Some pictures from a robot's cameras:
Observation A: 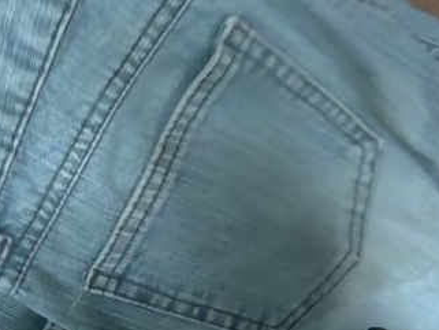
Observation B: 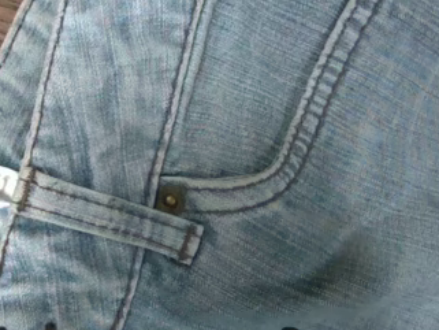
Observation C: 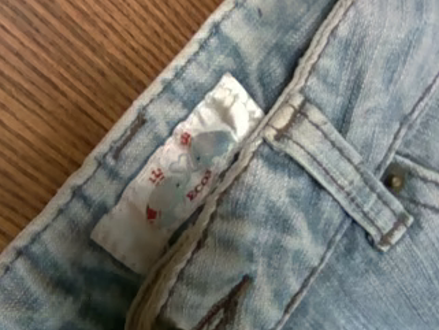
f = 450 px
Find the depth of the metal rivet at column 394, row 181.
15 cm.
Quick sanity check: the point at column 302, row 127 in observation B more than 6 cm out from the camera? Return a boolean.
True
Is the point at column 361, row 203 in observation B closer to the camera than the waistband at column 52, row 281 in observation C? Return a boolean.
False
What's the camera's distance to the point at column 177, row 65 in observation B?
14 cm.
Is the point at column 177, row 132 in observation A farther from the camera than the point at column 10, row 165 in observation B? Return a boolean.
True
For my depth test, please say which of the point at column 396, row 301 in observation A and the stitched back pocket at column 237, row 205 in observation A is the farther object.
The point at column 396, row 301 in observation A.
